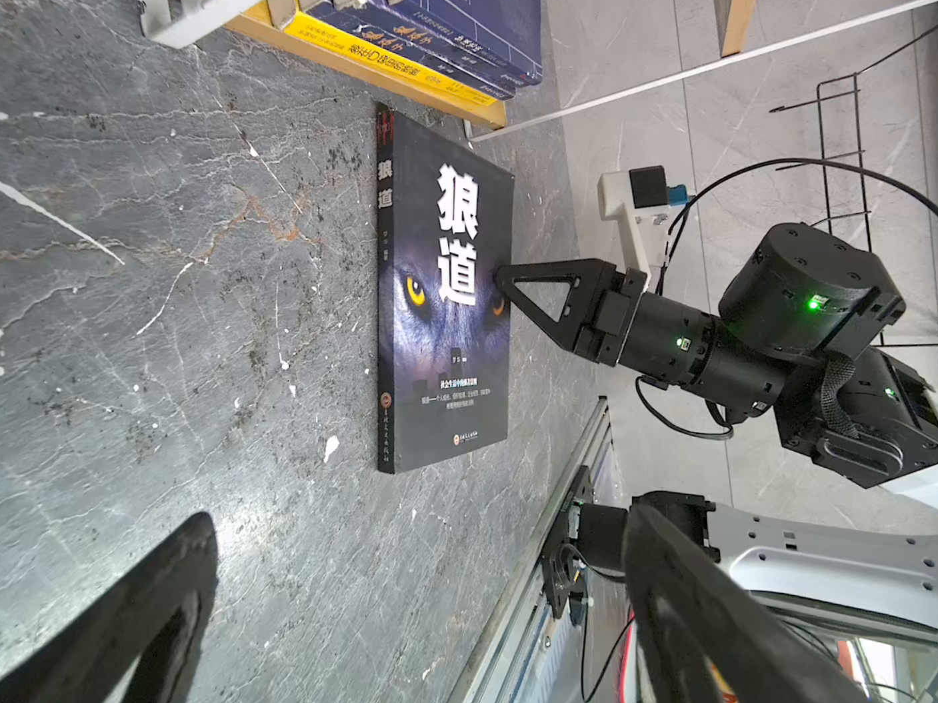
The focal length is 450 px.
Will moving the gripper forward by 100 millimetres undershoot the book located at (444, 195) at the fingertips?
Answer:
yes
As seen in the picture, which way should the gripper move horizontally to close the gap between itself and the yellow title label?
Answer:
left
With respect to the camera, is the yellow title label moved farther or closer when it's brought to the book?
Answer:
farther
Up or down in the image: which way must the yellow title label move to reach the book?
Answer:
down
